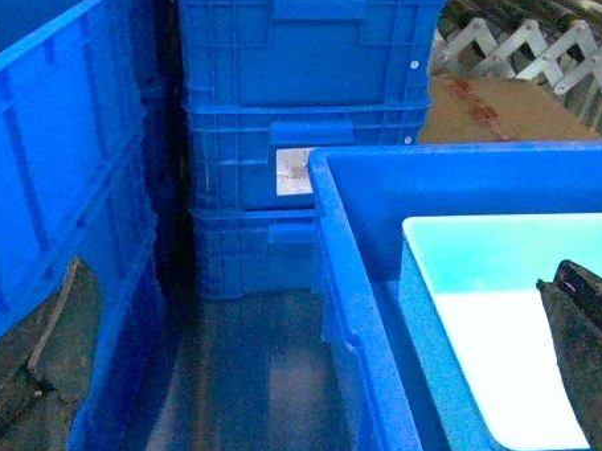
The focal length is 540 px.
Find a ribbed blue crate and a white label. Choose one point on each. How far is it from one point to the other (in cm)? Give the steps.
Ribbed blue crate: pixel (269, 40), depth: about 61.4 cm
White label: pixel (291, 162), depth: about 69.2 cm
Gap in the image plane: about 14.1 cm
Depth gap = 69.2 - 61.4 = 7.8 cm
Total distance = sqrt(gap in the image plane^2 + depth gap^2) = sqrt(14.1^2 + 7.8^2) = 16.1 cm
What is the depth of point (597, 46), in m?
1.14
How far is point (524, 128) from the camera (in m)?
0.94
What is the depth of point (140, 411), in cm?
64.8
